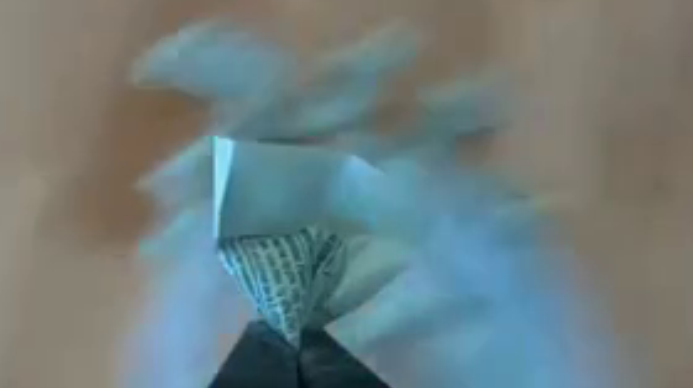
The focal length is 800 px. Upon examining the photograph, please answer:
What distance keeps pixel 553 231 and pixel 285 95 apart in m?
0.12

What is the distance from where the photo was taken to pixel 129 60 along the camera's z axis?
307 millimetres

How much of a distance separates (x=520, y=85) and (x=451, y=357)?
0.432 feet

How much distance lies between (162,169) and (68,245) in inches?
1.80

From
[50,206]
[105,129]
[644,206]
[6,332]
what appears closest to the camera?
[6,332]

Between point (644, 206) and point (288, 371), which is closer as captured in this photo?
point (288, 371)

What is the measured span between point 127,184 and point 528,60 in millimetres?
186

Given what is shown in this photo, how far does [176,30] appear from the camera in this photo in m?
0.32

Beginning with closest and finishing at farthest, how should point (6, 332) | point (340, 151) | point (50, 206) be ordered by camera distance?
point (6, 332) < point (50, 206) < point (340, 151)

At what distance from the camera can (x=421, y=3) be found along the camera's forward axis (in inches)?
14.41

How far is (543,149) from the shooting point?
34.5 centimetres

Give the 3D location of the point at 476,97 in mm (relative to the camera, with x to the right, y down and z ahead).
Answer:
(52, -40, 349)

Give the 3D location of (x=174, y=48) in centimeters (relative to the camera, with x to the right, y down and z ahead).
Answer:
(-6.9, -5.8, 31.7)

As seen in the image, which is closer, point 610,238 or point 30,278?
point 30,278

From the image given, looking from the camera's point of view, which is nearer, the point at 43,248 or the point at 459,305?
the point at 43,248

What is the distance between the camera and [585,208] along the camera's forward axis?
33.7 cm

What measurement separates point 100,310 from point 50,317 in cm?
1.6

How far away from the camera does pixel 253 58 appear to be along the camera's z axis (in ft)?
1.06

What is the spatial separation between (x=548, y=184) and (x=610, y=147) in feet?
0.13

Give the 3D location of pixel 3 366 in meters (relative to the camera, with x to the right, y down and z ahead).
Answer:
(-0.108, 0.055, 0.239)

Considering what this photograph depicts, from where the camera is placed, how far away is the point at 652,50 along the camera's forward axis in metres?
0.39

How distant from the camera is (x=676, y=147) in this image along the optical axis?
1.207ft

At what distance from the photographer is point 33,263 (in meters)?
0.26
